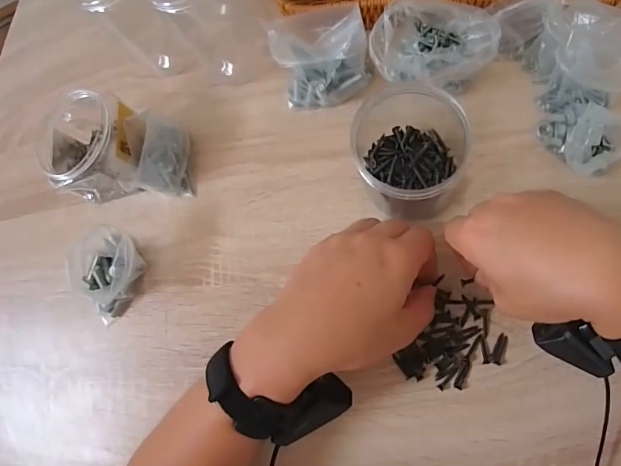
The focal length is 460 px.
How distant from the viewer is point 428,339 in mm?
357

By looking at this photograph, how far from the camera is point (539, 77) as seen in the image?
365 mm

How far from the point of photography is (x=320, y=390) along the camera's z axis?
12.21 inches

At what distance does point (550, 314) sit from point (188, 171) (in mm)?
337

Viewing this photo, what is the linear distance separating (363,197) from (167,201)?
18.9 cm

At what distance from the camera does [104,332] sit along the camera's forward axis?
1.376 feet

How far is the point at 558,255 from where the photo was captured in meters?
0.223

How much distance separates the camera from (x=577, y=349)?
24.6 centimetres

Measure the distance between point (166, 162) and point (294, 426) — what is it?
0.257 m

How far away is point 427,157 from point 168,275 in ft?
0.839

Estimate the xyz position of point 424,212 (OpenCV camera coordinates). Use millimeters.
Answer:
(92, -17, 363)

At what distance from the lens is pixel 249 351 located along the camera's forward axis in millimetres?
279

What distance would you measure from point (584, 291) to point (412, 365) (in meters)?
0.173

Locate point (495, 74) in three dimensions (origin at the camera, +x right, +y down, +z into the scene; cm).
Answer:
(16.6, -15.1, 38.1)

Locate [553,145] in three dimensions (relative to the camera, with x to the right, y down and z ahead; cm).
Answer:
(20.9, -8.0, 35.4)

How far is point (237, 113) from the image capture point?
42.9cm

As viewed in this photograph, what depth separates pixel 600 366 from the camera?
0.836ft

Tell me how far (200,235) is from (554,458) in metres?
0.374
